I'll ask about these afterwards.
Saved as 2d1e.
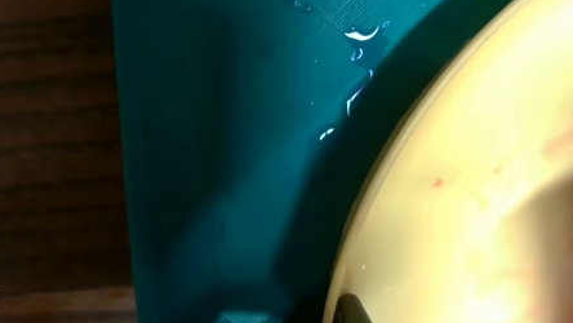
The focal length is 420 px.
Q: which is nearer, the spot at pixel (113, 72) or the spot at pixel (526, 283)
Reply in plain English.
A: The spot at pixel (113, 72), I think.
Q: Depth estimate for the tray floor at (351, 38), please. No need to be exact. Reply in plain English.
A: 81 mm.
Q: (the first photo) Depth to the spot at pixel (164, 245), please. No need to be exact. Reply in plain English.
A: It's 90 mm away.
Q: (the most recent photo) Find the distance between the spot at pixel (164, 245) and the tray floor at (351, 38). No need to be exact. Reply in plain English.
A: Straight line: 57 mm.
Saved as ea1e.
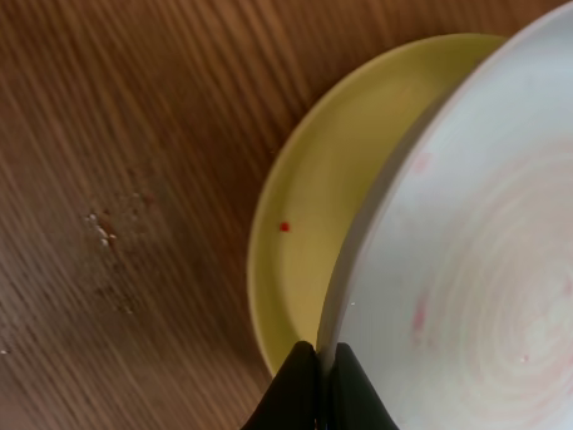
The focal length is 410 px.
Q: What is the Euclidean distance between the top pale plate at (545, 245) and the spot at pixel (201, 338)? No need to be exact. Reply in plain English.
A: Looks like 134 mm.
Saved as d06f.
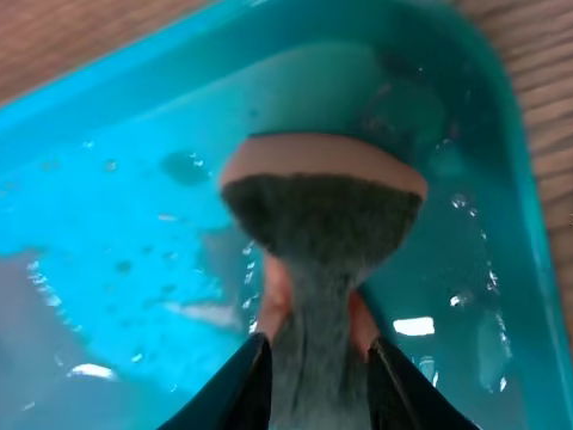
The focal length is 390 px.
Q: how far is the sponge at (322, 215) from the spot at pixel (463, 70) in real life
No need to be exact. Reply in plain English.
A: Around 52 mm.
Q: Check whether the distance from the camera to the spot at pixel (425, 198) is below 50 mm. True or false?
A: false
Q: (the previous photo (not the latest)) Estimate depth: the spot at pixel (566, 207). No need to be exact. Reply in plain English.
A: Roughly 113 mm from the viewpoint.
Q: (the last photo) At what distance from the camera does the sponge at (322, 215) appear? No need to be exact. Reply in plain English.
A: 93 mm.
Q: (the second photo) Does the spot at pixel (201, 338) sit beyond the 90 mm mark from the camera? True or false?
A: true
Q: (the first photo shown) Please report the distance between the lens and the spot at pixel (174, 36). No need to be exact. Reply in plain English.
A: Maybe 77 mm.
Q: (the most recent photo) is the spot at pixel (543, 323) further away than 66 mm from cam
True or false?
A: true
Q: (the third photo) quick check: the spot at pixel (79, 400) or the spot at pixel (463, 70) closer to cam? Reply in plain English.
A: Closer: the spot at pixel (463, 70)
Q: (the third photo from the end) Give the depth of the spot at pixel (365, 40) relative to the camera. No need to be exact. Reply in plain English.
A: Around 81 mm.
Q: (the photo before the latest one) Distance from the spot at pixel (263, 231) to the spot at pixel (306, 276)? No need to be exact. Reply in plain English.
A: About 29 mm.
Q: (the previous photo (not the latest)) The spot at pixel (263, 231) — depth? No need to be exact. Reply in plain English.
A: The depth is 162 mm.
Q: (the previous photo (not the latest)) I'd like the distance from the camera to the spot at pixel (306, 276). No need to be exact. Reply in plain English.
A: Somewhere near 174 mm.
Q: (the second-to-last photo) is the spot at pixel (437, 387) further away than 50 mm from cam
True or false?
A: true
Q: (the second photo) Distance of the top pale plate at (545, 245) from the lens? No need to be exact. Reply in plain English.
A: Around 113 mm.
